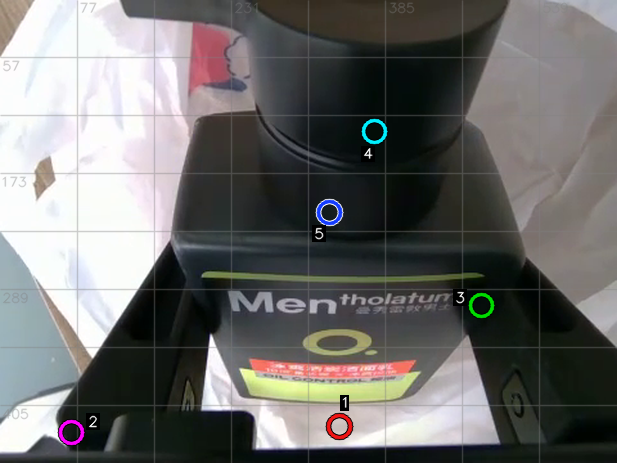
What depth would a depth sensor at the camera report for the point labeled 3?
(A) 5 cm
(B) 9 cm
B
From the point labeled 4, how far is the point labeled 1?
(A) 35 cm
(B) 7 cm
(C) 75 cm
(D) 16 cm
D
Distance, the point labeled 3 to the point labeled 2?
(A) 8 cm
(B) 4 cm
A
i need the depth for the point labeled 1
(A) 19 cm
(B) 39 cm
A
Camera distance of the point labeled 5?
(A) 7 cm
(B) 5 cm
A
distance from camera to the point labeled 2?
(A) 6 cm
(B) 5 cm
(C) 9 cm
A
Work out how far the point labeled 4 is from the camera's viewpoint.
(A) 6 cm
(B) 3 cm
A
